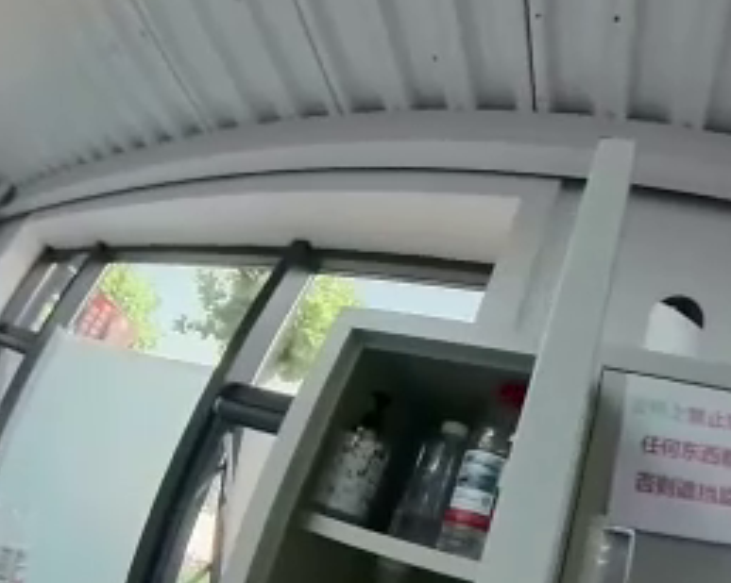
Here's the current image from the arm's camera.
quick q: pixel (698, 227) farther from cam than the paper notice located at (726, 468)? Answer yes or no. Yes
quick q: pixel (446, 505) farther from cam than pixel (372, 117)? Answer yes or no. No
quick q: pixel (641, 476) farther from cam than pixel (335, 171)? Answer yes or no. No
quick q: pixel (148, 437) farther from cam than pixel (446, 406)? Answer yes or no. Yes
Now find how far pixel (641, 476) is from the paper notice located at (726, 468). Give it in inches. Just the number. 3.1
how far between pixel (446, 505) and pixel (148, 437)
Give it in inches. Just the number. 63.3
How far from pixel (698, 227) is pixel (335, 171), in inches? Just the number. 48.2
